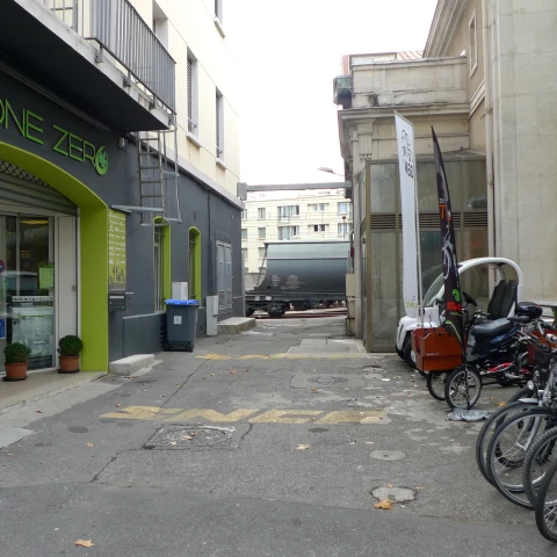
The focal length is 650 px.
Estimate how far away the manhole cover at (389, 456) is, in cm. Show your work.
Endpoints: (369, 454), (405, 456)
Physical span ≈ 32.9 cm
Apparent span = √((405 − 369)² + (456 − 454)²) = 36 px
Distance = focal length × physical span ÷ apparent span = 650 × 32.9 ÷ 36 = 594.0 cm
